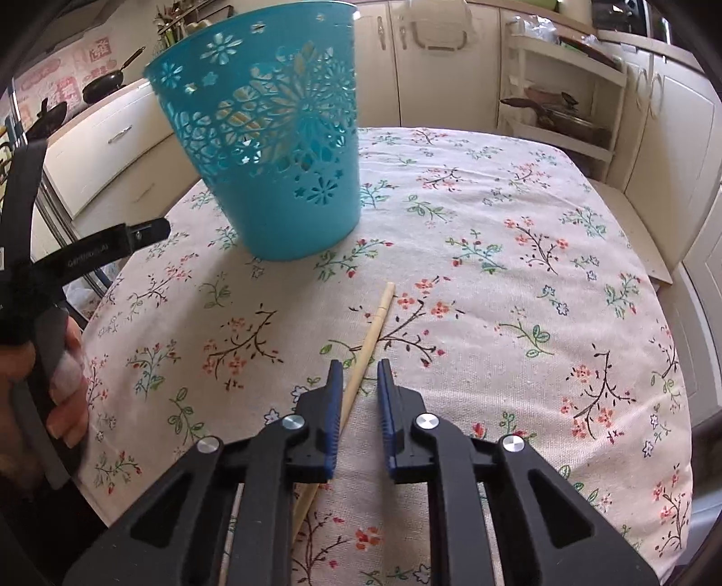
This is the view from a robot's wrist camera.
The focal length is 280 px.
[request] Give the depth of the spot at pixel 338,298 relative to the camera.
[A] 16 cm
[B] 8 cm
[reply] [A]
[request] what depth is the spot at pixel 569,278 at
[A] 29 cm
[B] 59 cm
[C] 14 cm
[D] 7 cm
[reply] [C]
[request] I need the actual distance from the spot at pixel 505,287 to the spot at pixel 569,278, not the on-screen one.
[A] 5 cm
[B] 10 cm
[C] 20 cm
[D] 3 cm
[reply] [A]
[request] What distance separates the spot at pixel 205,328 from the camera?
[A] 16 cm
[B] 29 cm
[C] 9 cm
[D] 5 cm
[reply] [A]
